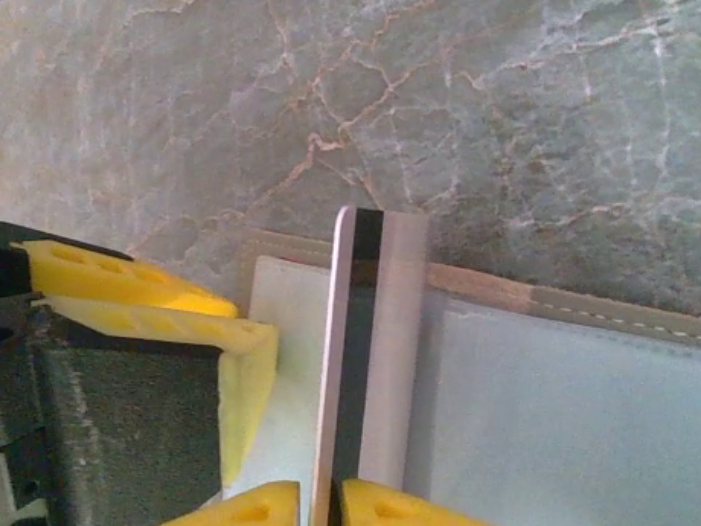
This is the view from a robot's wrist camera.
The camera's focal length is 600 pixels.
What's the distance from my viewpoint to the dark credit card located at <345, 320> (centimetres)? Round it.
10 centimetres
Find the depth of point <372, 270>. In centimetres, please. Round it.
10 centimetres
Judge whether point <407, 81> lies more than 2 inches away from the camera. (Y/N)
Y
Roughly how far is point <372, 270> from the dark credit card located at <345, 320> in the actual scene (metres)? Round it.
0.01 metres
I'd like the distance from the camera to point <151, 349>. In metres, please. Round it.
0.11 metres
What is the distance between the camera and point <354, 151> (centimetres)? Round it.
15 centimetres
